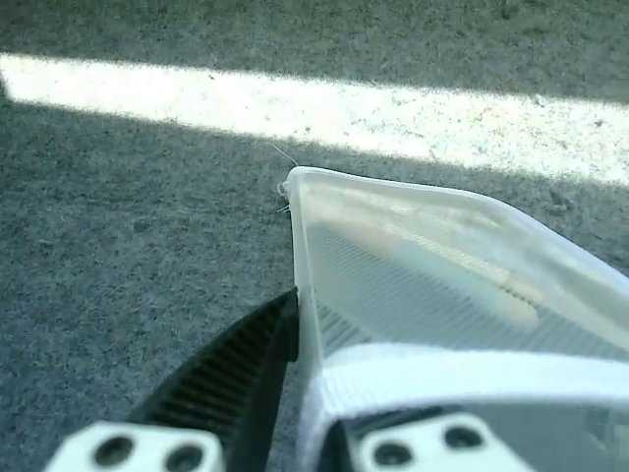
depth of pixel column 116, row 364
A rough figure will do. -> 0.26m
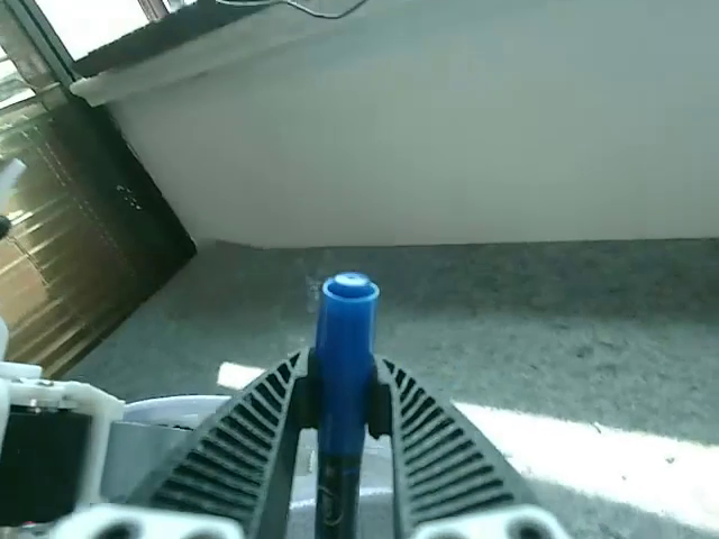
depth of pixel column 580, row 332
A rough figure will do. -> 0.39m
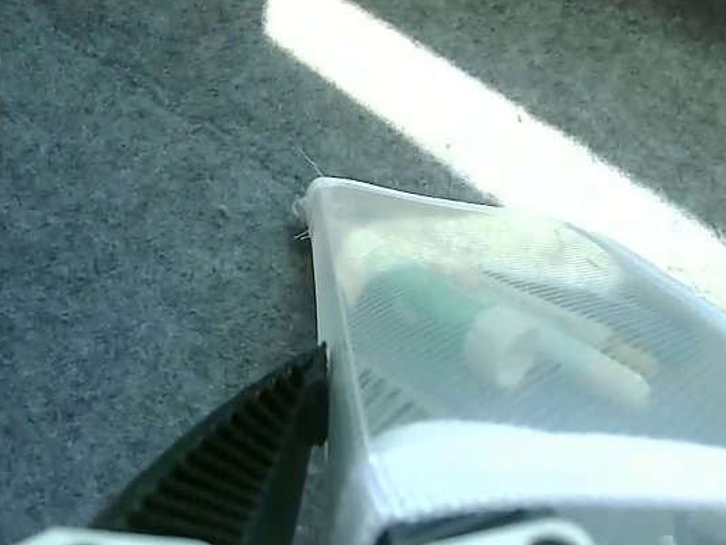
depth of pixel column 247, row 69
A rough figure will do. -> 0.30m
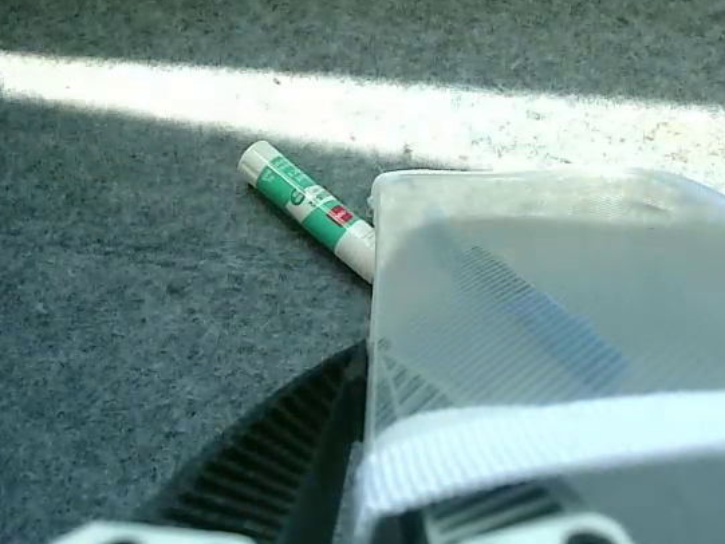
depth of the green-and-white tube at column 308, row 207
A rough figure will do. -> 0.26m
